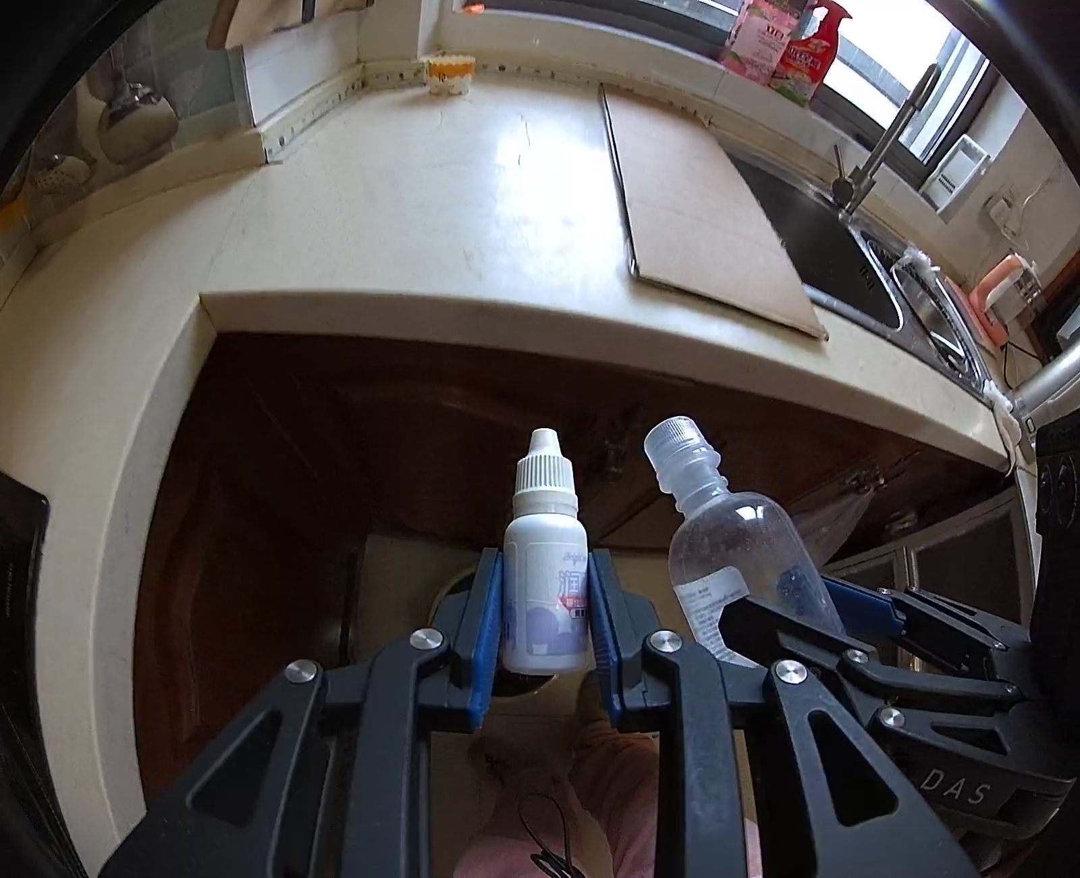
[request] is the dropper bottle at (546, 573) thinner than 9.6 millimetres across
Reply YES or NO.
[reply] NO
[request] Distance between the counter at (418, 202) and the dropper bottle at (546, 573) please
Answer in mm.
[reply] about 263 millimetres
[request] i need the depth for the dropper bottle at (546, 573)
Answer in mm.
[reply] about 102 millimetres
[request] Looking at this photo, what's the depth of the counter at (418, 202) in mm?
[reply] about 242 millimetres
